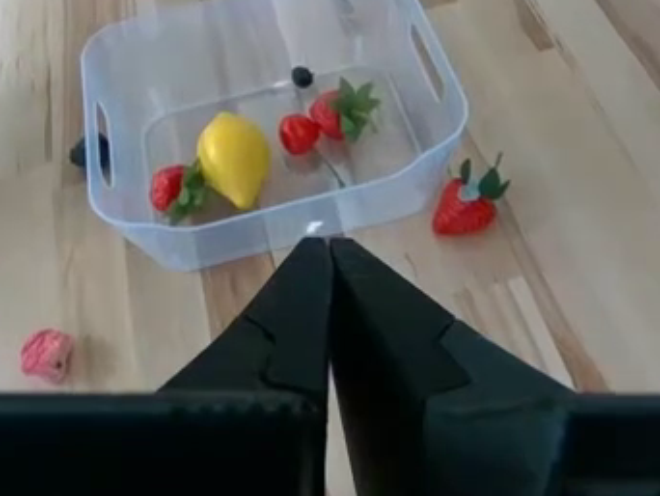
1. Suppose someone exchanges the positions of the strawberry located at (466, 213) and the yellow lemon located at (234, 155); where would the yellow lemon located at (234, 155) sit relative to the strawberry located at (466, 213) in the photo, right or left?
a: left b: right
b
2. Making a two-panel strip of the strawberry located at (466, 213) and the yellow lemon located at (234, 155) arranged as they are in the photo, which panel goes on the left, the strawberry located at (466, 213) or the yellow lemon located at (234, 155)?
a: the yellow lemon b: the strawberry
a
